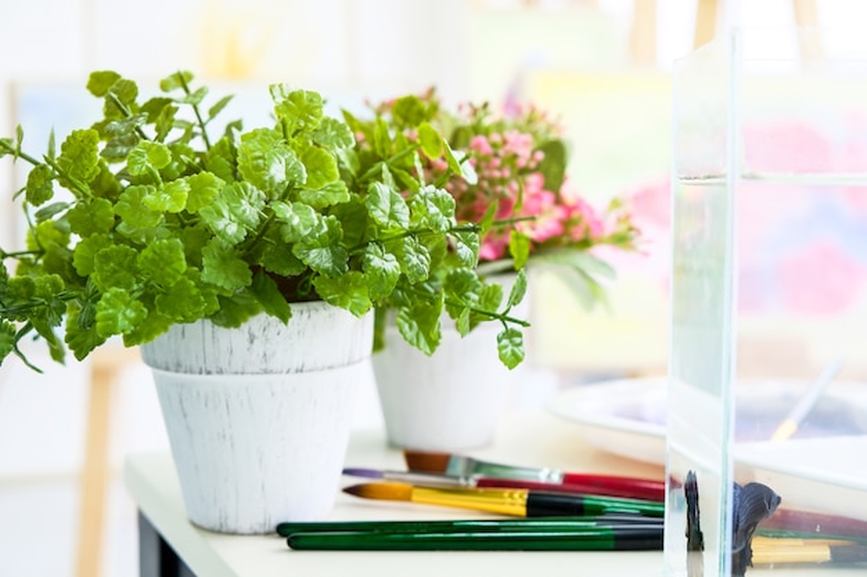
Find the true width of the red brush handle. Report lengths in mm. About 11 millimetres
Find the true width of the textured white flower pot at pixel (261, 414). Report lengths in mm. About 118 millimetres
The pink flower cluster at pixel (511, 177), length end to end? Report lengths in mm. About 178 millimetres
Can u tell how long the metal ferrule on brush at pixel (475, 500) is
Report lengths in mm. About 61 millimetres
